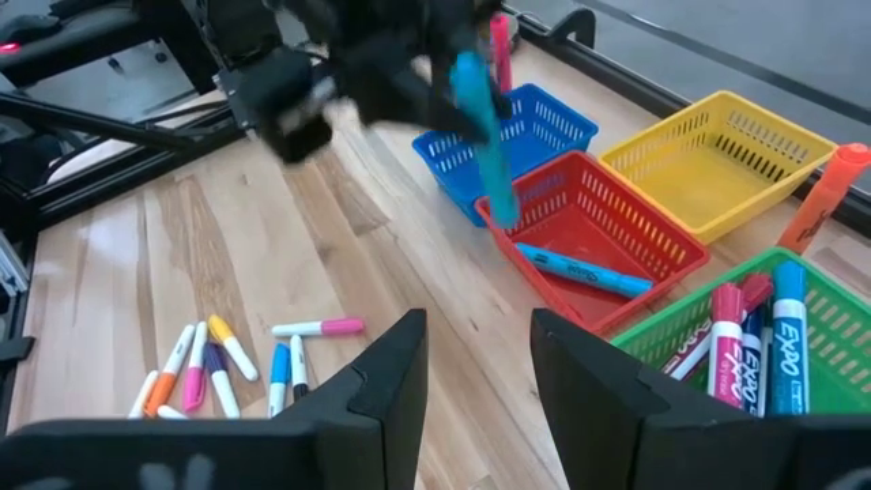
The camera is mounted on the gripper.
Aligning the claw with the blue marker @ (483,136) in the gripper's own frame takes 1.4 centimetres to the right and 2.8 centimetres up.
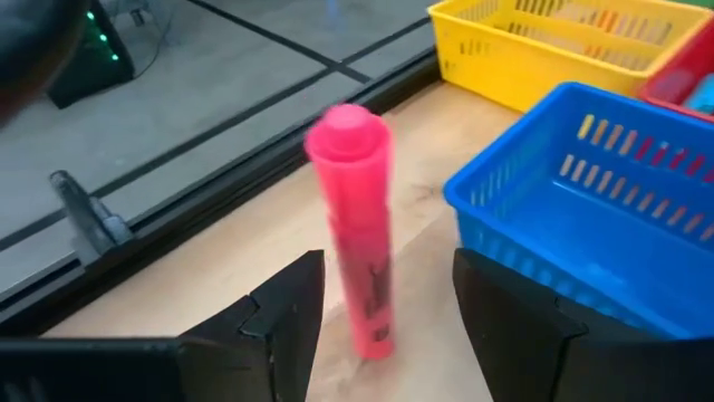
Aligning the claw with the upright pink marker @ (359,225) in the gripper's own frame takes 1.0 centimetres to the left and 2.0 centimetres up.
